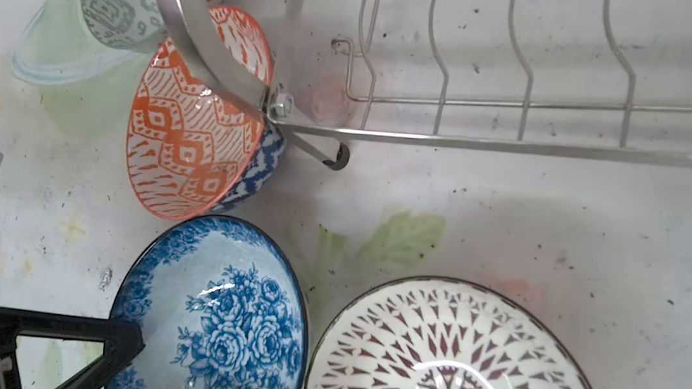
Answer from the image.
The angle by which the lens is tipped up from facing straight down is 24°.
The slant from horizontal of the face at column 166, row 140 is 65°.
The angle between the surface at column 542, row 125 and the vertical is 89°.
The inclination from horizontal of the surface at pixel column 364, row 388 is 52°.
